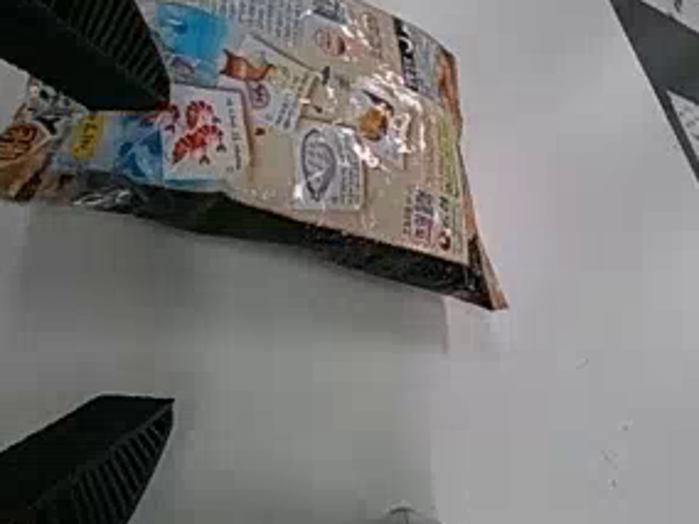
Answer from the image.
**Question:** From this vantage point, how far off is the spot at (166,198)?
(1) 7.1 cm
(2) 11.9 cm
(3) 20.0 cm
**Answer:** 3

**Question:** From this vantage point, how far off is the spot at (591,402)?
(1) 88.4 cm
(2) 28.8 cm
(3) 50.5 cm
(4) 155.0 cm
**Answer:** 2

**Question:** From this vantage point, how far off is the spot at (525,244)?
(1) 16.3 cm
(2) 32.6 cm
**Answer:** 2

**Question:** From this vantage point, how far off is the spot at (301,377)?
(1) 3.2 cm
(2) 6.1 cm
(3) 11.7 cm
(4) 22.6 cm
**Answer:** 4

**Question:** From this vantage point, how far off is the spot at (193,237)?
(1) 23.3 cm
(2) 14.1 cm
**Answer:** 1

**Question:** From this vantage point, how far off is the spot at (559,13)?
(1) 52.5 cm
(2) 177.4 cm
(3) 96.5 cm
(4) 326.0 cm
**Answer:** 1

